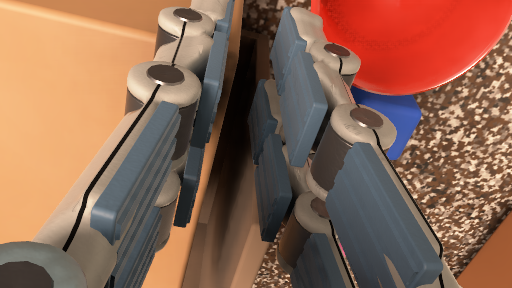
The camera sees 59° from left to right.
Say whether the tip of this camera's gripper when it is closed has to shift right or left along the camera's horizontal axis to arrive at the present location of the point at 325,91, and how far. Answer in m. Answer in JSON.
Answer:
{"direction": "right", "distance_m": 0.021}

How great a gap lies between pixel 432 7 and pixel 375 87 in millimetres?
81

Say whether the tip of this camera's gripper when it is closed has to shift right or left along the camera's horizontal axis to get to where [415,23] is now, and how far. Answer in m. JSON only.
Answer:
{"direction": "right", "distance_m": 0.113}

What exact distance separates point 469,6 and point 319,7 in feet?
0.309

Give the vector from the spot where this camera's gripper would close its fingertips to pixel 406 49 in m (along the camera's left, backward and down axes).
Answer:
(-0.103, -0.154, -0.045)

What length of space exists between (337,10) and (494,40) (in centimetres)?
10.0

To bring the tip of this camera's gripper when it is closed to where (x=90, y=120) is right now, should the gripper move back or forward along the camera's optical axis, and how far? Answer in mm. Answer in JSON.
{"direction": "forward", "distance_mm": 31}

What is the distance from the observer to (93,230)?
64mm

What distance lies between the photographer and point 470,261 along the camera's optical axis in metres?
0.480

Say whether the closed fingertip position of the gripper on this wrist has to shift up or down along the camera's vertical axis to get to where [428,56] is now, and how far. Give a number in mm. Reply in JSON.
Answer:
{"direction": "up", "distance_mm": 38}

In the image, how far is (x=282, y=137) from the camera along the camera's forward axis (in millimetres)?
141

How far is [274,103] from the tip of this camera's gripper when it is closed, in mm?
12

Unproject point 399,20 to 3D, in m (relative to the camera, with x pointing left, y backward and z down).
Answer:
(-0.099, -0.316, -0.086)

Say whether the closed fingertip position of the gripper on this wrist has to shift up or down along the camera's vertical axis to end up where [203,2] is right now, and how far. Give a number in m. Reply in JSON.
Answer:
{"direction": "up", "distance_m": 0.024}

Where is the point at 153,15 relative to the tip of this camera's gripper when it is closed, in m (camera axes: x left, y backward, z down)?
(0.035, -0.024, -0.031)

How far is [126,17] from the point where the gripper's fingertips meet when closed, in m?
0.054

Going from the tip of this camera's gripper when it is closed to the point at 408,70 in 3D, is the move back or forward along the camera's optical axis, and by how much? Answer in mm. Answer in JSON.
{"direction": "forward", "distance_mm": 139}

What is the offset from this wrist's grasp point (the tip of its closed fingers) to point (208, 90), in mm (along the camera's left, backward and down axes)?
(6, 48, 6)

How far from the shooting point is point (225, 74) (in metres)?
0.167

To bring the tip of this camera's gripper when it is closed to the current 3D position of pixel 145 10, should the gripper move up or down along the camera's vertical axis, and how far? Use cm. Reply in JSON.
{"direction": "up", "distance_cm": 3.3}
